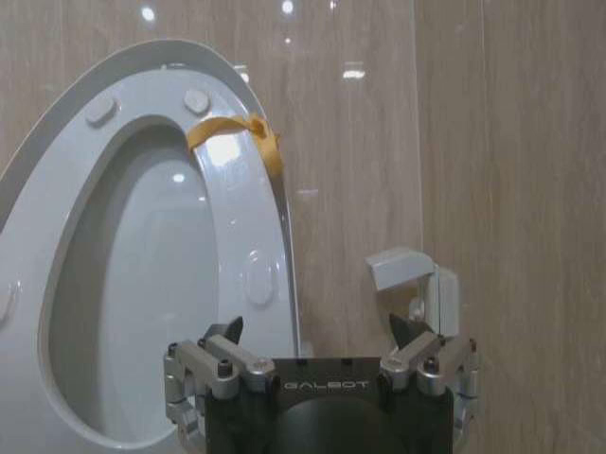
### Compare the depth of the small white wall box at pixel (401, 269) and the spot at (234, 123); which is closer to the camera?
spot at (234, 123)

